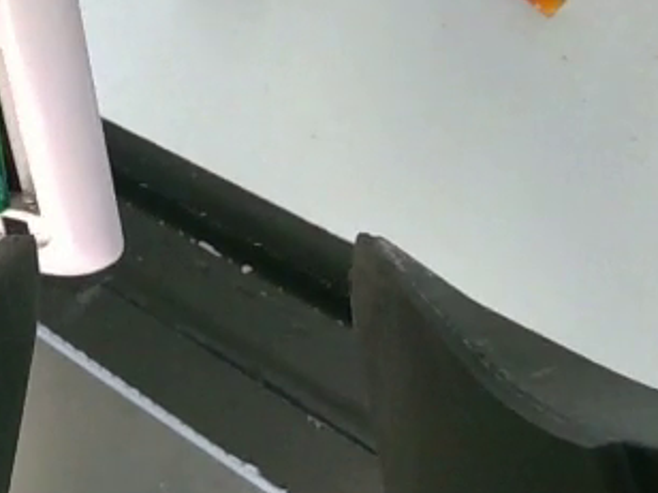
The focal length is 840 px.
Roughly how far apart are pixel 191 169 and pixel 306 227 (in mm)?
76

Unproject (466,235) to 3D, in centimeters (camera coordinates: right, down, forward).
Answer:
(6.1, -0.6, 39.7)

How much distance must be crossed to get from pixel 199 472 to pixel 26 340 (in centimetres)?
41.5

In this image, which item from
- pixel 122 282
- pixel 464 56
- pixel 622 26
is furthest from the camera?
pixel 122 282

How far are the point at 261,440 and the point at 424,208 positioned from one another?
0.585ft

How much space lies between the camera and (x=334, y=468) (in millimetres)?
474

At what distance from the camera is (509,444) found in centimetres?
7.8

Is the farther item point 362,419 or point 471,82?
point 362,419

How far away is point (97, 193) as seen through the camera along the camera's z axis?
0.669ft

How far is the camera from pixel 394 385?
0.120m

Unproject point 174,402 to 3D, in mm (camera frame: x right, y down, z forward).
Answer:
(-95, 95, 515)

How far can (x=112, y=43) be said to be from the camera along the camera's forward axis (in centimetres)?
44.7

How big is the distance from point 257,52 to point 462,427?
1.126ft

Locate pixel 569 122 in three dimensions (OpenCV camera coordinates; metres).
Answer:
(0.098, -0.052, 0.359)

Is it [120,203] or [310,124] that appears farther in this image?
[120,203]

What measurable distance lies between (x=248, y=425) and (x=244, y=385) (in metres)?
0.026

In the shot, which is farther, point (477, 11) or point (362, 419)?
point (362, 419)

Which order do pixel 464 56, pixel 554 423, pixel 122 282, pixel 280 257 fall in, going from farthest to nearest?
1. pixel 122 282
2. pixel 280 257
3. pixel 464 56
4. pixel 554 423

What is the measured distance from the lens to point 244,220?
0.457m

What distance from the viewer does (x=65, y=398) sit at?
1.844 feet

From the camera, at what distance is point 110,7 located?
440mm

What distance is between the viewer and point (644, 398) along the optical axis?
83 millimetres

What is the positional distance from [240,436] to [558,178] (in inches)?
9.48
